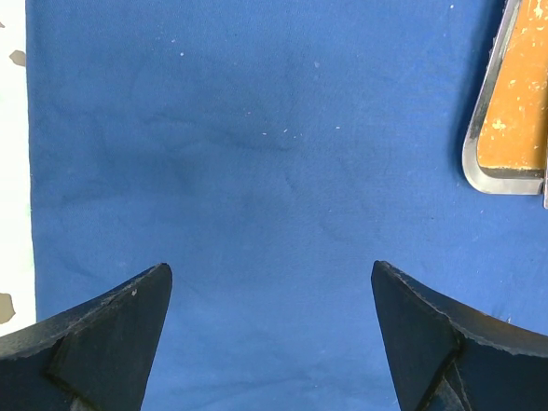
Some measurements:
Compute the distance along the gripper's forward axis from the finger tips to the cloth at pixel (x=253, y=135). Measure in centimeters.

7.9 centimeters

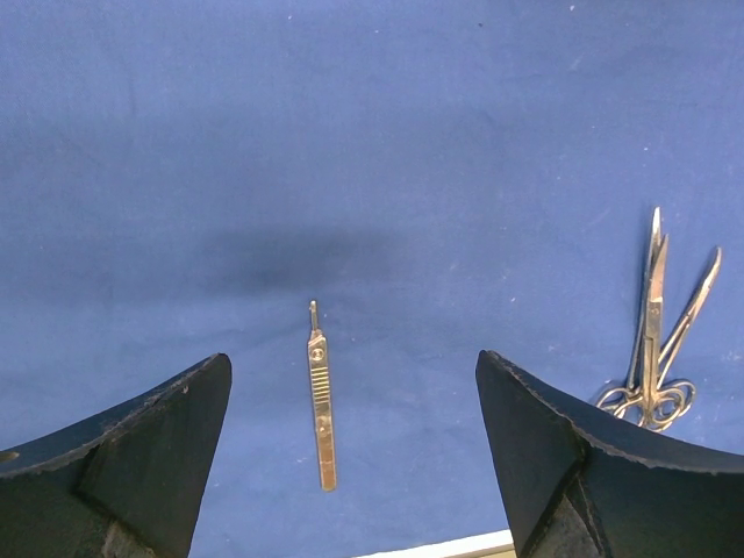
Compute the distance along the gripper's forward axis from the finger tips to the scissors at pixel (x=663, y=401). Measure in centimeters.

5.4 centimeters

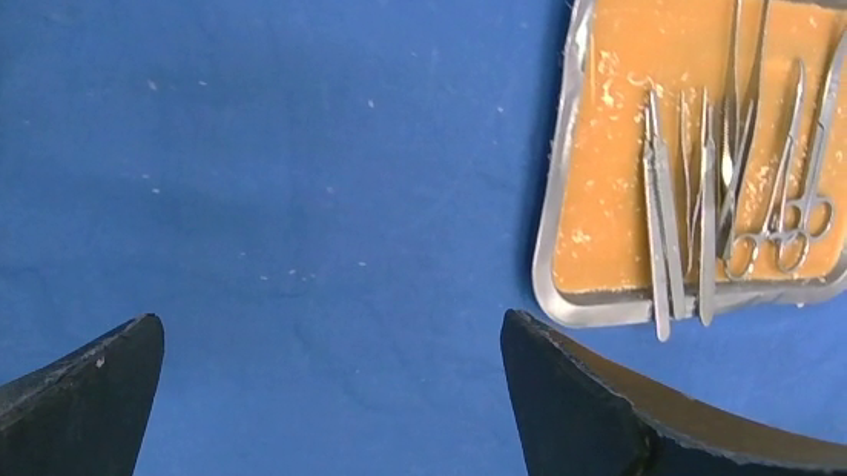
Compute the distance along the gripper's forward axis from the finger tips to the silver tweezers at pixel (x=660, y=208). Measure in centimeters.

12.7 centimeters

